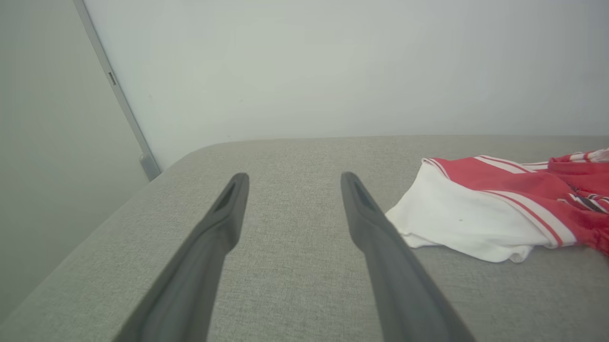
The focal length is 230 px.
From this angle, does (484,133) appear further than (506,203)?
Yes

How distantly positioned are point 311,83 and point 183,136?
1.559ft

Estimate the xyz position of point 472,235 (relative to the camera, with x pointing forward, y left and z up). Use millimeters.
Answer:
(210, -158, -67)

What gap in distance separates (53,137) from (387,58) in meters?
0.841

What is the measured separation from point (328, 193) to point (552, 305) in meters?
0.224

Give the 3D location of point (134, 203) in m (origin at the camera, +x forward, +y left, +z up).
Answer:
(0.371, 0.272, -0.064)

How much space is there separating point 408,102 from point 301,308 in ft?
1.825

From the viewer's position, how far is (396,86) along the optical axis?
22.62 inches

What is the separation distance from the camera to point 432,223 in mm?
231

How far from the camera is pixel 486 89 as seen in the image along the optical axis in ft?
1.769

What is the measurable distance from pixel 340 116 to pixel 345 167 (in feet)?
1.052

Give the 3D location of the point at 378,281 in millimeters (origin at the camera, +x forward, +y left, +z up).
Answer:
(65, -22, -34)

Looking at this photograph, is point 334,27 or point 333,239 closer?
point 333,239

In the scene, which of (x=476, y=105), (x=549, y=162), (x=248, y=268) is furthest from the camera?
(x=476, y=105)

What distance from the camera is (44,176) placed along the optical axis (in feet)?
1.735

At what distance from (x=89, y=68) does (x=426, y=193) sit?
87.4 centimetres

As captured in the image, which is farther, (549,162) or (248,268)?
(549,162)

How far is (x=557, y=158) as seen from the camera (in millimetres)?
267

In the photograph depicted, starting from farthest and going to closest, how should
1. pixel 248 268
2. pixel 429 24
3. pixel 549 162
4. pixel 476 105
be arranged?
pixel 476 105
pixel 429 24
pixel 549 162
pixel 248 268

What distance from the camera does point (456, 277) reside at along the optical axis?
0.629ft

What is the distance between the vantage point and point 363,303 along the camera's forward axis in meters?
0.187

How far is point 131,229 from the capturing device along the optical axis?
30.6 centimetres

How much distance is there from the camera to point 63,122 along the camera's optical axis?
56.6cm
